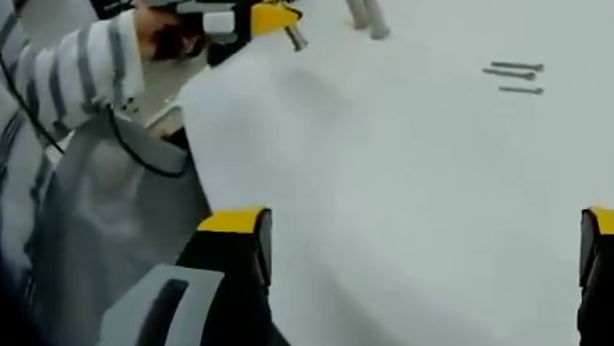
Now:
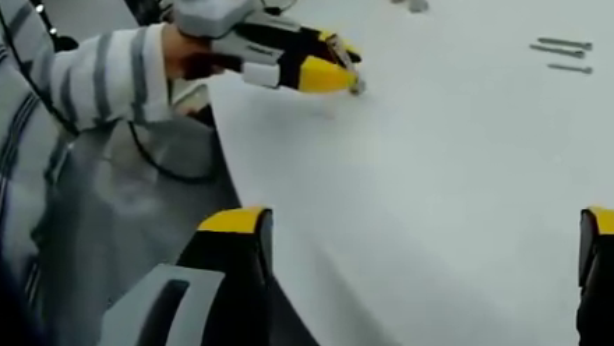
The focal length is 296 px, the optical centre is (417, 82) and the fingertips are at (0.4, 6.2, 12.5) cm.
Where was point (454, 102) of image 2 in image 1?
[412, 124]
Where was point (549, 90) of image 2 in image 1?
[506, 110]
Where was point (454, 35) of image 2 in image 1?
[413, 60]
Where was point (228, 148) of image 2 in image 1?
[201, 172]
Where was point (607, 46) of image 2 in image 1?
[560, 66]
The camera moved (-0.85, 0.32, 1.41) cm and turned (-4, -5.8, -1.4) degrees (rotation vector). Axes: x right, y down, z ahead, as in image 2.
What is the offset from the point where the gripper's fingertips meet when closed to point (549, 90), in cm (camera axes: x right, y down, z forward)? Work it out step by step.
In image 1: (506, 110)
Lens distortion: too large to triangulate
Depth ≈ 21.6 cm
Right of the camera ≈ 10.4 cm
Down from the camera ≈ 0.7 cm
From the fingertips = (right, down, depth) − fingertips = (10.4, 0.7, 21.6) − (0.4, 6.2, 12.5) = (10.0, -5.5, 9.1) cm
Between the fingers? no
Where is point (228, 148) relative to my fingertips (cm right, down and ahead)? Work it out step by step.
In image 1: (201, 172)
Lens distortion: too large to triangulate
Depth ≈ 28.0 cm
Right of the camera ≈ -21.5 cm
Down from the camera ≈ 7.6 cm
From the fingertips = (right, down, depth) − fingertips = (-21.5, 7.6, 28.0) − (0.4, 6.2, 12.5) = (-21.9, 1.4, 15.5) cm
Between the fingers? no
